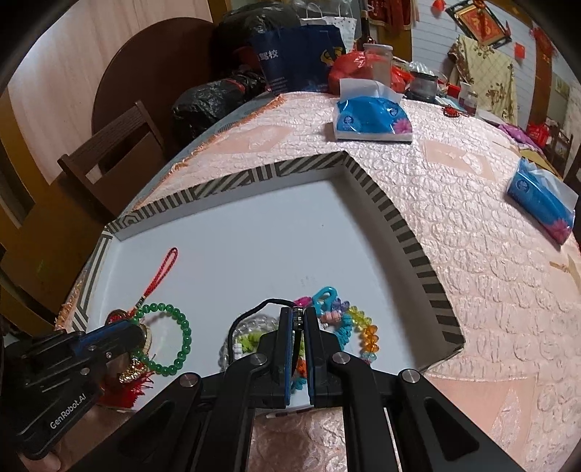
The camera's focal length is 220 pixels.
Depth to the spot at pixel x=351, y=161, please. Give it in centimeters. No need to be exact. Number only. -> 22
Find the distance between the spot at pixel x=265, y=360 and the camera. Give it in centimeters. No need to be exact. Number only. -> 8
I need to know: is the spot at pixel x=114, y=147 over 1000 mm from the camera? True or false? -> False.
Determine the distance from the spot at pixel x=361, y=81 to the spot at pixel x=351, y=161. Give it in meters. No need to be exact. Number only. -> 0.20
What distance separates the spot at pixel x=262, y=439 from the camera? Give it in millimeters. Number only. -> 113
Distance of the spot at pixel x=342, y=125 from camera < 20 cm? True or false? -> False.
